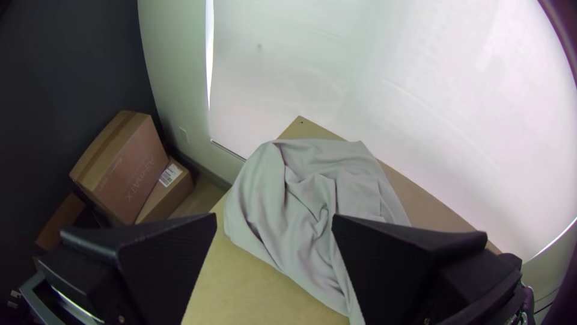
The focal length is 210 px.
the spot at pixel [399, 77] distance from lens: 41.7 centimeters
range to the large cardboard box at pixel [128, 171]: 85.4 centimeters
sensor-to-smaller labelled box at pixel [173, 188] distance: 115.4 centimeters
